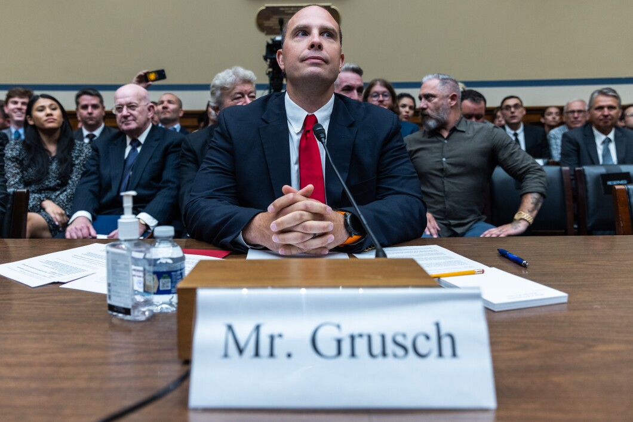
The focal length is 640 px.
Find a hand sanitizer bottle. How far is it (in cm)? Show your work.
Position in the image: (127, 269)
Endpoints: (125, 191), (129, 319)
Apparent span = sqrt((129 - 125)^2 + (319 - 191)^2) = 128 px
True span: about 16.4 cm
Depth = focal length * true span / apparent span = 640 * 16.4 / 128 = 82.0 cm
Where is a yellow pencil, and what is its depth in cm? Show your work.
Position in the image: (456, 273)
Endpoints: (430, 276), (483, 271)
Apparent span = sqrt((483 - 430)^2 + (276 - 271)^2) = 53 px
True span: about 8.2 cm
Depth = focal length * true span / apparent span = 640 * 8.2 / 53 = 99.0 cm
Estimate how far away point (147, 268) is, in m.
0.83
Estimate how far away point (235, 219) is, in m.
1.20
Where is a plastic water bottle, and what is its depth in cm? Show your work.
Position in the image: (165, 270)
Endpoints: (164, 311), (165, 225)
Apparent span = sqrt((165 - 164)^2 + (311 - 225)^2) = 86 px
True span: about 11.3 cm
Depth = focal length * true span / apparent span = 640 * 11.3 / 86 = 84.1 cm
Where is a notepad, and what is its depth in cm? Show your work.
Position in the image: (507, 290)
Endpoints: (439, 279), (567, 301)
Apparent span = sqrt((567 - 439)^2 + (301 - 279)^2) = 130 px
True span: about 18.4 cm
Depth = focal length * true span / apparent span = 640 * 18.4 / 130 = 90.6 cm
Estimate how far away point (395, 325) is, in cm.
66.6
